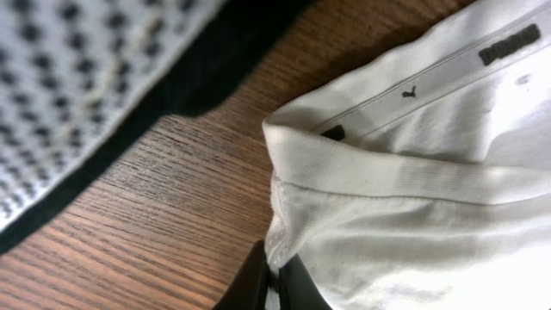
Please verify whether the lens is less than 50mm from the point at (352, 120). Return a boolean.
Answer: false
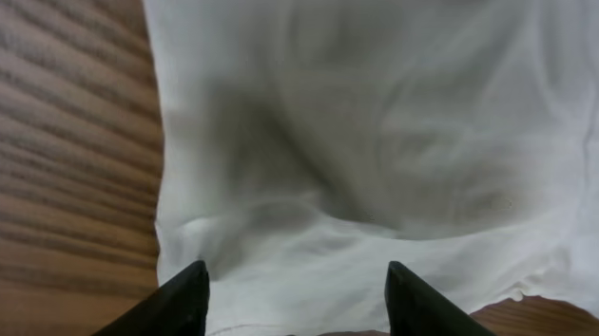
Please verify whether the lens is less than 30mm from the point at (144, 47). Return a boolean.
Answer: false
